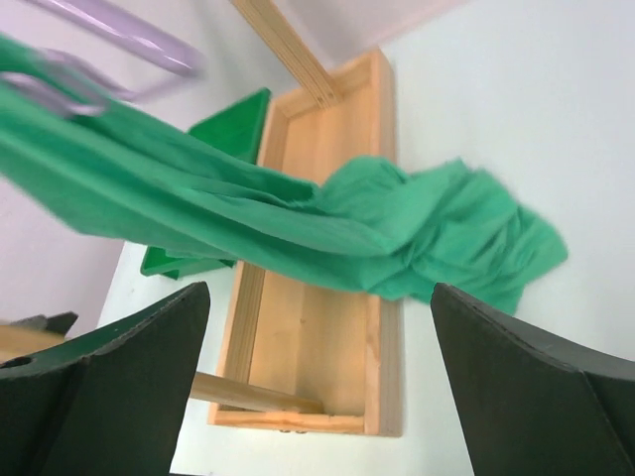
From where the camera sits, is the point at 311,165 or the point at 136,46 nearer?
the point at 136,46

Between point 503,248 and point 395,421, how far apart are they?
20.7 centimetres

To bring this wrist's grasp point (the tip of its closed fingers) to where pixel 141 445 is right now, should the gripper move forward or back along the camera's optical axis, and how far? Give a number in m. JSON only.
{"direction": "back", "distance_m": 0.055}

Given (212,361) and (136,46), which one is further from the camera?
(212,361)

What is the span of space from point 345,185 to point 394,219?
107mm

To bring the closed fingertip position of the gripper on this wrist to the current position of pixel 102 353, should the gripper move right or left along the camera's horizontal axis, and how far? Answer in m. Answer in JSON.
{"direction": "left", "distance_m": 0.044}

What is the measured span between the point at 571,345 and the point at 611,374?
0.024 meters

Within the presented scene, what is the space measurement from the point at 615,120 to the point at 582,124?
3.0 centimetres

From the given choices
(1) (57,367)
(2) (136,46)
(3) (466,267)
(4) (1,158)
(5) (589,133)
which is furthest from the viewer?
(5) (589,133)

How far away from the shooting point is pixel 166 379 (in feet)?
0.359

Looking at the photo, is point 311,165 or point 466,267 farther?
point 311,165

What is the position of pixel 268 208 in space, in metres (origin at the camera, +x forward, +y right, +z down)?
(0.308, -0.042, -0.025)

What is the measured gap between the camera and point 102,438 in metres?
0.078

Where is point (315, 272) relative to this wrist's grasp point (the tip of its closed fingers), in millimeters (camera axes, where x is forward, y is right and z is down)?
(234, -6, 15)

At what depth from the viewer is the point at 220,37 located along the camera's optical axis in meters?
0.758

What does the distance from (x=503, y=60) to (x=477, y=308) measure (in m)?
0.554

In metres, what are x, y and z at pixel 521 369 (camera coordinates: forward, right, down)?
(0.081, 0.042, 0.027)

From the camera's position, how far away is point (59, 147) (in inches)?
9.11

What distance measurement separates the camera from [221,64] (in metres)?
0.813

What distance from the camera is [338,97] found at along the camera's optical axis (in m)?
0.695

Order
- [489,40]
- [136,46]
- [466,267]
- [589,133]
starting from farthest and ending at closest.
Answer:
1. [489,40]
2. [589,133]
3. [466,267]
4. [136,46]

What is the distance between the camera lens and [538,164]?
444 millimetres

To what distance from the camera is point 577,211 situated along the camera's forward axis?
1.303 ft

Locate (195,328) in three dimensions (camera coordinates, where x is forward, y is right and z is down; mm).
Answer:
(134, -44, 31)

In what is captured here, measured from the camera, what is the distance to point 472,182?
0.426 m

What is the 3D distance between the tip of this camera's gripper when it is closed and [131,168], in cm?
16.3

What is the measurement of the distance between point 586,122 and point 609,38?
12.5cm
